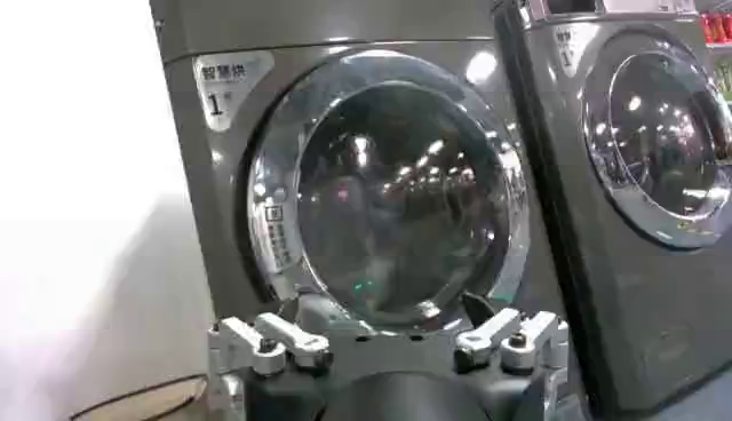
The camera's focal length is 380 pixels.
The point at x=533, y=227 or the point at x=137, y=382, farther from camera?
point at x=137, y=382
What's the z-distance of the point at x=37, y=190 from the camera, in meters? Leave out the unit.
1.137
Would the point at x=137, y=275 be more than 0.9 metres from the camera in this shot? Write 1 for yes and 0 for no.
1
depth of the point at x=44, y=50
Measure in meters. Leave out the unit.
1.176
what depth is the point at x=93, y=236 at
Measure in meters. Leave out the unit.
1.184
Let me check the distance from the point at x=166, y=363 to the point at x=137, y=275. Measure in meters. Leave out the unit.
0.302
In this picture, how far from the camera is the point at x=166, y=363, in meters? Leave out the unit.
1.221
